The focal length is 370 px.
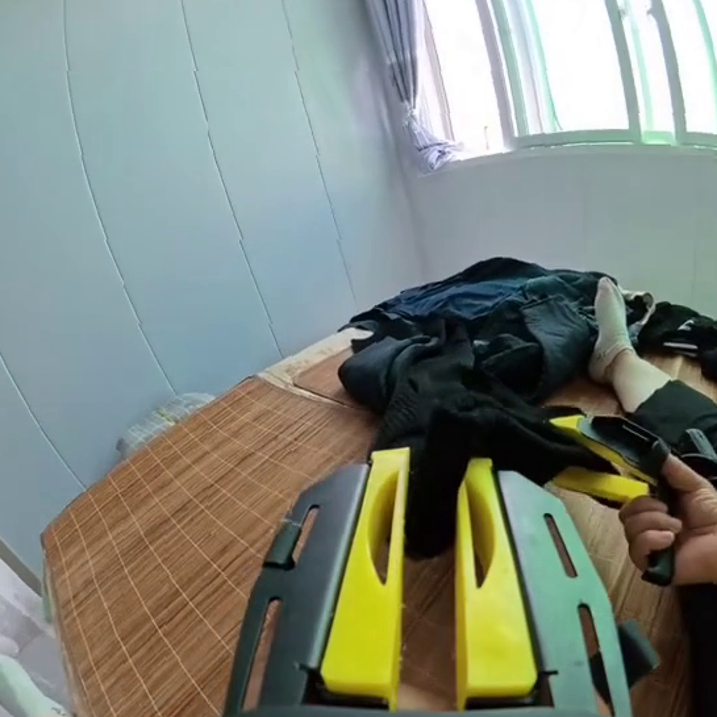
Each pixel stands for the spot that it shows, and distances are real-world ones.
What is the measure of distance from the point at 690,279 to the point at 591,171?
108.7 cm

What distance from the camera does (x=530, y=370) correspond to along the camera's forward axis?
110.8cm

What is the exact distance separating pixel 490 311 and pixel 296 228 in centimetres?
177.8

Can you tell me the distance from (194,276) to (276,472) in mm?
1691

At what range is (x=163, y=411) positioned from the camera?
2.053m

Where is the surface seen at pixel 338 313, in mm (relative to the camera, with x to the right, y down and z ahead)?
(-169, -380, 3185)

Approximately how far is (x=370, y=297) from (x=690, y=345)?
261.7 centimetres

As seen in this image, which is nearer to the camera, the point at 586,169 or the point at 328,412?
the point at 328,412

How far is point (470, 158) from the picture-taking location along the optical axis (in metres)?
3.033

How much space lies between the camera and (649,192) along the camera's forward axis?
208.1cm

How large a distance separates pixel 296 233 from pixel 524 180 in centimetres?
184.5

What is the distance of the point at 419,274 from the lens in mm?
3853

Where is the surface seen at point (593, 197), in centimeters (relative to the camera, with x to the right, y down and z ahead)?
(169.3, -135.0, 241.7)

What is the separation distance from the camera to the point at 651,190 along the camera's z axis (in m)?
2.059

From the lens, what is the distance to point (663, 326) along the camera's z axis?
120.3cm

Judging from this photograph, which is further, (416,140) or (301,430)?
(416,140)

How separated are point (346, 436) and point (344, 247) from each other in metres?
2.276

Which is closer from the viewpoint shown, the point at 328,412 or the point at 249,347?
the point at 328,412

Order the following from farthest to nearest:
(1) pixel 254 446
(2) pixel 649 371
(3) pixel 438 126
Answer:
(3) pixel 438 126 > (1) pixel 254 446 > (2) pixel 649 371

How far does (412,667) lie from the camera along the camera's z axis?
45.9 centimetres

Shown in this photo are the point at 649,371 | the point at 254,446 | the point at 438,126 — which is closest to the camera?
the point at 649,371

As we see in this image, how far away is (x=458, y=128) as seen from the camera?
3200mm

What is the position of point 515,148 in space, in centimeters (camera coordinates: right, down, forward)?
(121.5, -188.3, 282.8)
